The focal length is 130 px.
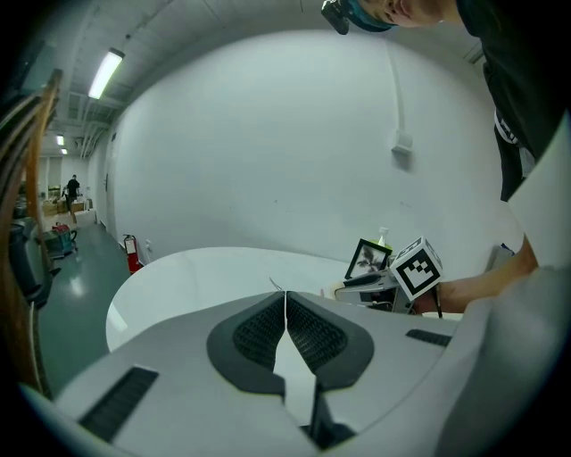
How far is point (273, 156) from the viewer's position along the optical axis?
0.593 m

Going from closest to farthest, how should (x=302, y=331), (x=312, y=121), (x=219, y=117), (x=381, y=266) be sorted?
(x=302, y=331) < (x=381, y=266) < (x=312, y=121) < (x=219, y=117)

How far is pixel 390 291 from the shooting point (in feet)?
0.606

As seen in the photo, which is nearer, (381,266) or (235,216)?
(381,266)

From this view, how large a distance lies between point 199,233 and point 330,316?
0.904m

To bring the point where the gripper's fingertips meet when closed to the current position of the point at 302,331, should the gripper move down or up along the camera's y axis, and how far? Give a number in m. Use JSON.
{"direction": "down", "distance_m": 0.022}

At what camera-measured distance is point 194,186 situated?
0.729 m

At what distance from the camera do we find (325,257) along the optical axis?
614 mm

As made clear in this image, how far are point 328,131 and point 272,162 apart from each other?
0.292 meters

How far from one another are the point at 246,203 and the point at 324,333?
65.8cm

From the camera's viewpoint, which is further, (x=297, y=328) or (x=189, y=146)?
(x=189, y=146)

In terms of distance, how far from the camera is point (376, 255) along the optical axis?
1.267ft

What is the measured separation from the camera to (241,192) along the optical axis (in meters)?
0.660

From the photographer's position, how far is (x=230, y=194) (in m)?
0.676

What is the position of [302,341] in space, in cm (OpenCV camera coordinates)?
(1.4, 8.4, 7.9)

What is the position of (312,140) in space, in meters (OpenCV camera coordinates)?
(0.128, -0.379, 0.541)

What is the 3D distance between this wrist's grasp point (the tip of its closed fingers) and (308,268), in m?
0.417

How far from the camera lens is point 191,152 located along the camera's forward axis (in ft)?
2.290

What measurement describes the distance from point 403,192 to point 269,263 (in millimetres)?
659

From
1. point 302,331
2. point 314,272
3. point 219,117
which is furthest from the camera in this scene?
point 219,117

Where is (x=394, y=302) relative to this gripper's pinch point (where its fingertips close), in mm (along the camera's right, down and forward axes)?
(173, 72, 56)

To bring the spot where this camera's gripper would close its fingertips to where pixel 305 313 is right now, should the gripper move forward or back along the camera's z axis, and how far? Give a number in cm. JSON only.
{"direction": "back", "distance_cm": 3.0}

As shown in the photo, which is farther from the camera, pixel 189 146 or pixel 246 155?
pixel 189 146

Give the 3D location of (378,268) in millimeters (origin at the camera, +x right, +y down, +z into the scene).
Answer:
(304, 139, 372)

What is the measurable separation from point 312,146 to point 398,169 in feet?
1.319

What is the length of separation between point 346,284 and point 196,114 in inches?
46.59

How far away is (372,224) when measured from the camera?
540 millimetres
